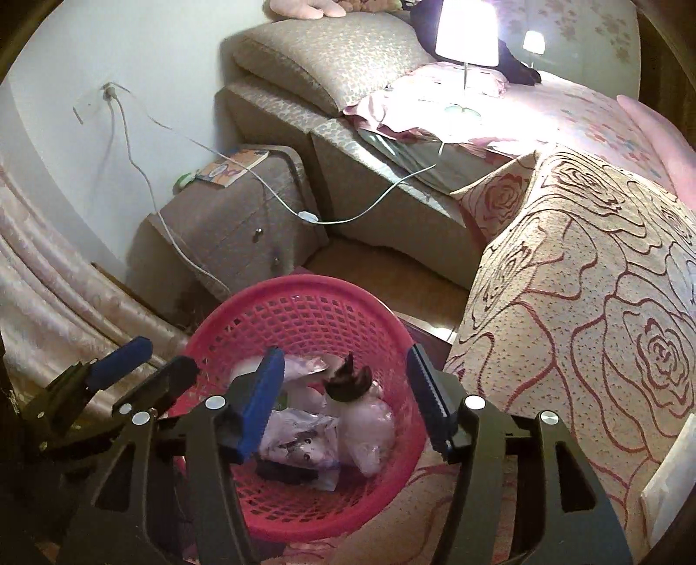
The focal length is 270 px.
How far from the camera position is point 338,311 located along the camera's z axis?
0.225 meters

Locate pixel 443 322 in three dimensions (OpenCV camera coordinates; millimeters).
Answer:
(287, 106, 749)

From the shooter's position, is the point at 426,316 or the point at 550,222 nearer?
the point at 550,222

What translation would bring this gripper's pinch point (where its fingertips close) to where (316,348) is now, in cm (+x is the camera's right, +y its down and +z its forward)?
(-3.0, 2.5, 13.1)

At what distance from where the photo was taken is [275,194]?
2.398ft

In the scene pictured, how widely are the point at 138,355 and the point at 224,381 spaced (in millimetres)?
112

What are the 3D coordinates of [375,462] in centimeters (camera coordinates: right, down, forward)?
(2.4, 14.4, 18.4)

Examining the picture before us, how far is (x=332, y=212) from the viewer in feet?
2.999

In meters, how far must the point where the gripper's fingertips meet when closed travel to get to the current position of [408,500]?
0.074

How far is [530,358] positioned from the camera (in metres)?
0.090

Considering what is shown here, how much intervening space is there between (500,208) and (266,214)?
63.7 cm

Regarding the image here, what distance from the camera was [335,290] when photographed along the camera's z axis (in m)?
0.215

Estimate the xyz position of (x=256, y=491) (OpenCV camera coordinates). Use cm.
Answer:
(-7.7, 17.8, 17.2)

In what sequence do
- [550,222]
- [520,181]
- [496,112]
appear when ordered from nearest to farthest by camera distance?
[550,222] → [520,181] → [496,112]

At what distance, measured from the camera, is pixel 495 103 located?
24.27 inches

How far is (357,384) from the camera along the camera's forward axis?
249mm

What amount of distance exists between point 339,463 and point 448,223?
0.592m

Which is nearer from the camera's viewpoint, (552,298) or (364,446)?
(552,298)

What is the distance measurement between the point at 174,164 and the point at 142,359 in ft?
2.934

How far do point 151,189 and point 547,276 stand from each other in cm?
103.4

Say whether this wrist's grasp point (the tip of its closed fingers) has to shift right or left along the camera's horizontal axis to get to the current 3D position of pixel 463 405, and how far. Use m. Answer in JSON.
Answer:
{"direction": "right", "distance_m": 0.035}

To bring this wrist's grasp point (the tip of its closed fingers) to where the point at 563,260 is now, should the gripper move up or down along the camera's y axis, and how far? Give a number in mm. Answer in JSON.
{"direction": "up", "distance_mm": 50}

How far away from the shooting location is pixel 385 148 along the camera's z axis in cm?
64.6

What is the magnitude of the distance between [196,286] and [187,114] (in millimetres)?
690

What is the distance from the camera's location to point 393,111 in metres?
0.645

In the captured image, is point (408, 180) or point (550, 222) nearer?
point (550, 222)

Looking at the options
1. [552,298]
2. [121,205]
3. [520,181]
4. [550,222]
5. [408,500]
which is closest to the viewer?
[408,500]
